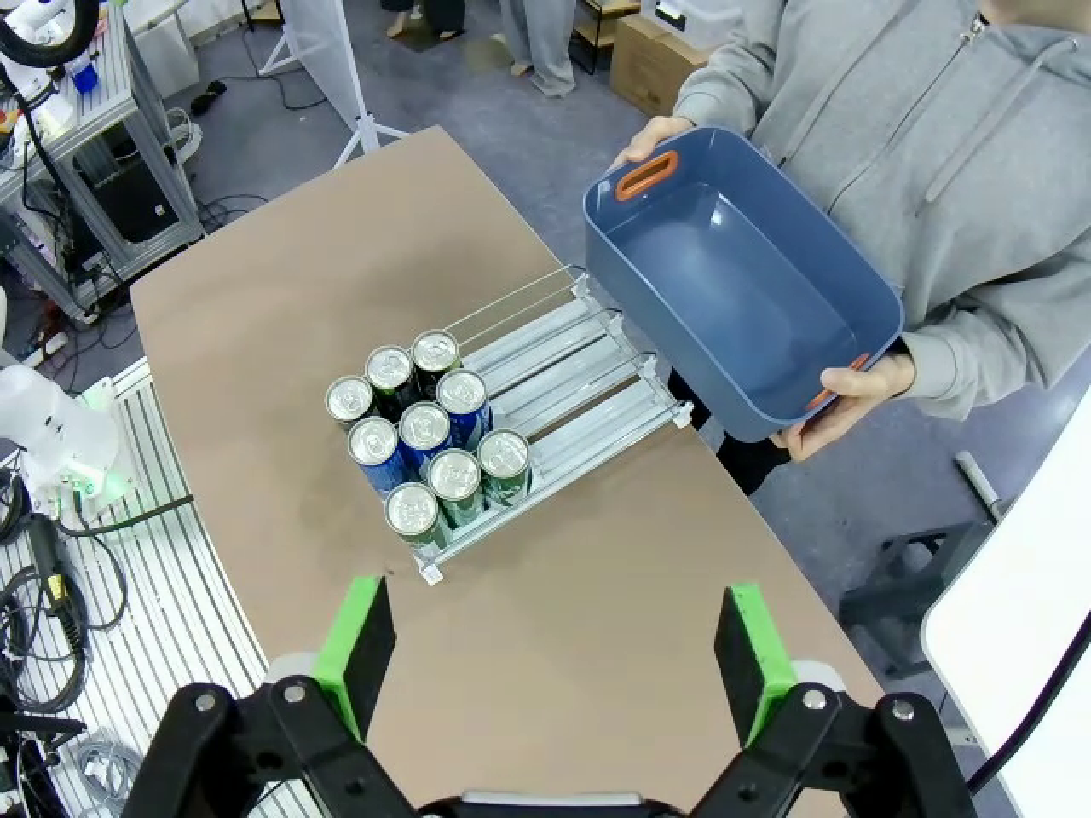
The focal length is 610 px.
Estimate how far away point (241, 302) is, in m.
0.812
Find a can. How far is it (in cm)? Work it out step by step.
Pixel: (452, 472)
Opposite edges: (437, 497), (479, 475)
Span in pixels = √((479 - 437)² + (497 - 475)²) = 47 px
Real span ≈ 4.6 cm
Depth = focal length · real span / span in pixels = 610 · 4.6 / 47 = 59.7 cm
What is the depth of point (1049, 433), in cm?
179.4
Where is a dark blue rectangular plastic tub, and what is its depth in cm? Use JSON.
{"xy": [710, 247], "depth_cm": 61.7}
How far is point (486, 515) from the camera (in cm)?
69.8
